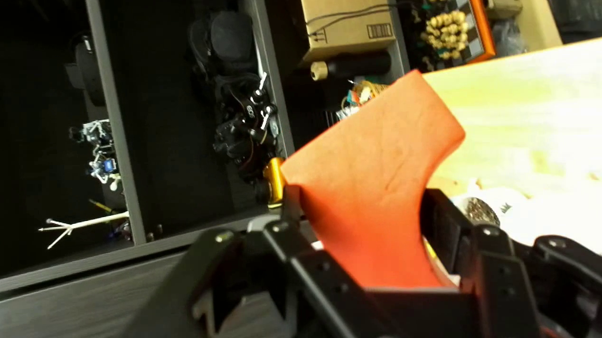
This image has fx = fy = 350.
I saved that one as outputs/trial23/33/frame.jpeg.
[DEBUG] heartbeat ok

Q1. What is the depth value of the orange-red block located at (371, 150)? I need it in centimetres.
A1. Somewhere near 15.1 cm.

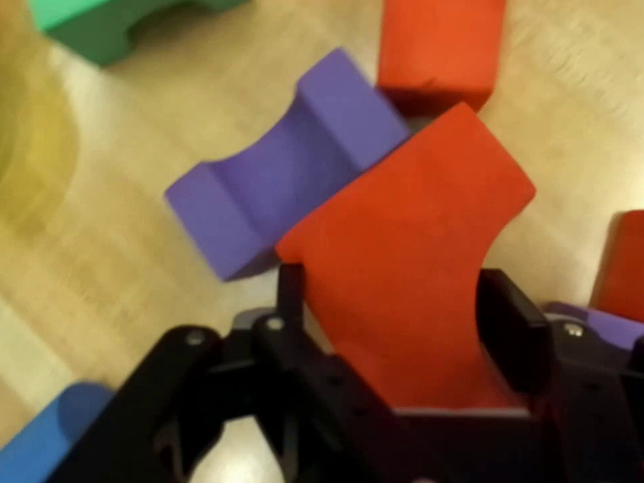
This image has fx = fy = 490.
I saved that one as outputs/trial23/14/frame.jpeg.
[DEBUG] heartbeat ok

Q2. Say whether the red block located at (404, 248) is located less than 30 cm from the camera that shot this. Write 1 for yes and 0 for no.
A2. 1

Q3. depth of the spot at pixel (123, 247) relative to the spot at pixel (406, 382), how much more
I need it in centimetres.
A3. I'd say 5.7 cm.

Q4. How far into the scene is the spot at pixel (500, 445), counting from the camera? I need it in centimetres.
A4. I'd say 8.8 cm.

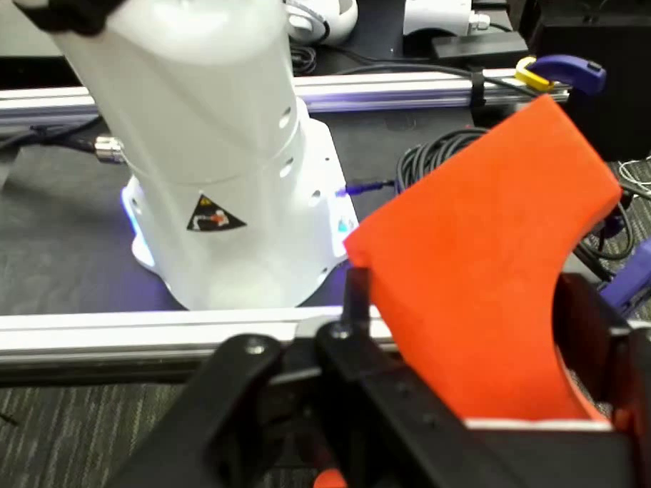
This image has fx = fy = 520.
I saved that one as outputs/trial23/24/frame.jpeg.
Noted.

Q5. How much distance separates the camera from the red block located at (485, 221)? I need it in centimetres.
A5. Estimated at 14.6 cm.

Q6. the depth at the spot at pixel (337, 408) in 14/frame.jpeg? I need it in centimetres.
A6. 8.6 cm or so.

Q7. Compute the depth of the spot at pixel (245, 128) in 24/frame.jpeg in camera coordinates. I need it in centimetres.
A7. I'd say 28.9 cm.

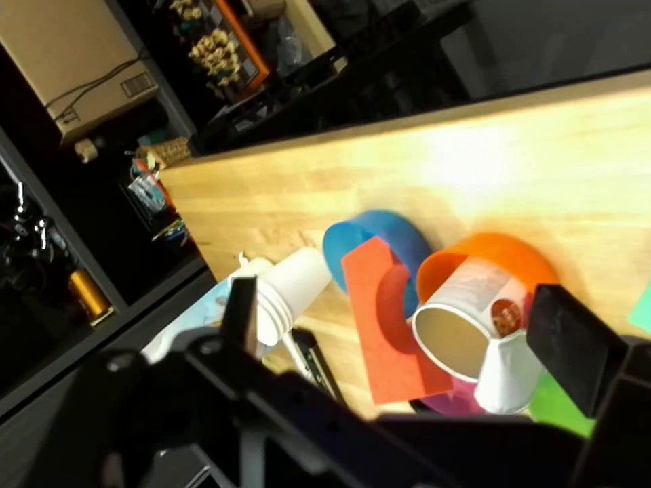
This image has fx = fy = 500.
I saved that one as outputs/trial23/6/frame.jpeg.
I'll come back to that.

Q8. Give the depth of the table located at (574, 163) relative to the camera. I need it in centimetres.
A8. Close to 34.4 cm.

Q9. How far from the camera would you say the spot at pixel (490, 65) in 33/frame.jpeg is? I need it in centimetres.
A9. The spot at pixel (490, 65) in 33/frame.jpeg sits about 43.7 cm away.

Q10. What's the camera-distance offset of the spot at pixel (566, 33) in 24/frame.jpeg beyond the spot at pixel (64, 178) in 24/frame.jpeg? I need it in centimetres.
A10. 89.5 cm more distance.

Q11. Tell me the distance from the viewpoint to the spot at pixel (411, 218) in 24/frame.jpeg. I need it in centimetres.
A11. Around 15.1 cm.

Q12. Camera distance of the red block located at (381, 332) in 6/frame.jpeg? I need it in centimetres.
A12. Roughly 47.3 cm from the viewpoint.

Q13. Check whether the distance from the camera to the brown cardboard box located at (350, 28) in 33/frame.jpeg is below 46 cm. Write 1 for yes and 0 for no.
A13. 0

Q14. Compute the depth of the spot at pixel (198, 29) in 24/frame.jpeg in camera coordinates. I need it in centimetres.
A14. 24.7 cm or so.

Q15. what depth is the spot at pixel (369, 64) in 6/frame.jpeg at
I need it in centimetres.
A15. Looks like 130.0 cm.

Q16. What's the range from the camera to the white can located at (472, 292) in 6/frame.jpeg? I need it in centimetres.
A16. Close to 38.1 cm.

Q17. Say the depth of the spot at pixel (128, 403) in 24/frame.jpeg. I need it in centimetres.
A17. Depth: 134.4 cm.

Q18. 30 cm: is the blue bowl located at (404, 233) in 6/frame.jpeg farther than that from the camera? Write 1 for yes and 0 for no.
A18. 1

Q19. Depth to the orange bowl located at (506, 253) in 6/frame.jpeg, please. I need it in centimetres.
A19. 40.0 cm.

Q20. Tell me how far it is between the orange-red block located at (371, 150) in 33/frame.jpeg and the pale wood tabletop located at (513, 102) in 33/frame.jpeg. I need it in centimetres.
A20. Just about 35.2 cm.

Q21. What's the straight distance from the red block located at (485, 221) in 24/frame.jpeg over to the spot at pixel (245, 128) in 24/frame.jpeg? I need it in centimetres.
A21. 17.7 cm or so.

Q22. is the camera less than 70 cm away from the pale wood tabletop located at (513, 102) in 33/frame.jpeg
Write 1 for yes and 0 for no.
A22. 1

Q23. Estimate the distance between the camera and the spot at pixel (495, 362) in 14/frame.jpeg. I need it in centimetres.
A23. About 15.2 cm from the camera.

